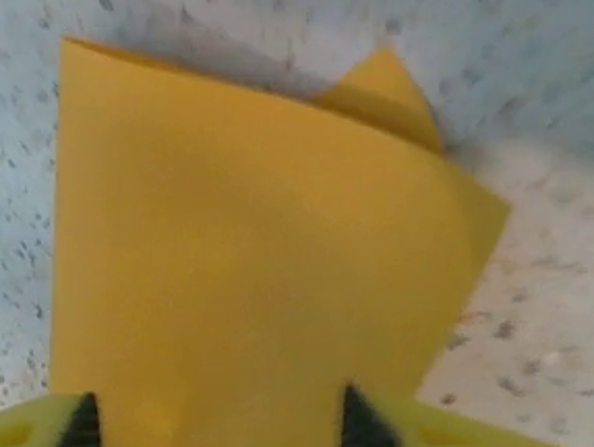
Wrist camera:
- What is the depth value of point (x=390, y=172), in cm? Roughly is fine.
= 14
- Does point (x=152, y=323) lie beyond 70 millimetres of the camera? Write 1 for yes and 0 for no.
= 1
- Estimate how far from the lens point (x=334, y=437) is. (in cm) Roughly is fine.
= 16
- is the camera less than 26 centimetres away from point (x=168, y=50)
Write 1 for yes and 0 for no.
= 1
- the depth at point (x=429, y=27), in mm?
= 129
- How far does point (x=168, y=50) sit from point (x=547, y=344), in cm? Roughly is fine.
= 9
